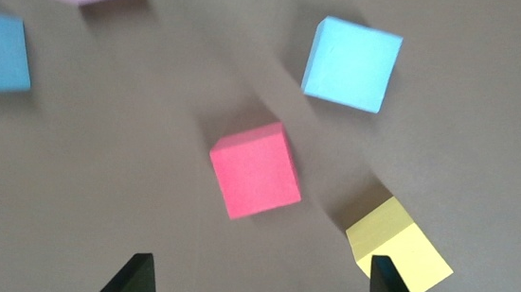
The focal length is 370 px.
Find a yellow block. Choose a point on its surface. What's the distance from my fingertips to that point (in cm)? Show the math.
Where the fingertips would meet: pixel (262, 275), depth ≈ 16.4 cm
Yellow block: pixel (386, 232), depth ≈ 31.7 cm
Ahead = object depth - fingertip depth = 31.7 - 16.4 = 15.3 cm
Right of the fingertips ≈ 9.8 cm
Down from the fingertips ≈ 2.1 cm
Distance = sqrt(ahead^2 + right^2 + down^2) = sqrt(15.3^2 + 9.8^2 + 2.1^2) = 18.3 cm
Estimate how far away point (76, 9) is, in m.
0.330
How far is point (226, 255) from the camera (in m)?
0.378
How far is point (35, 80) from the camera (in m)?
0.343
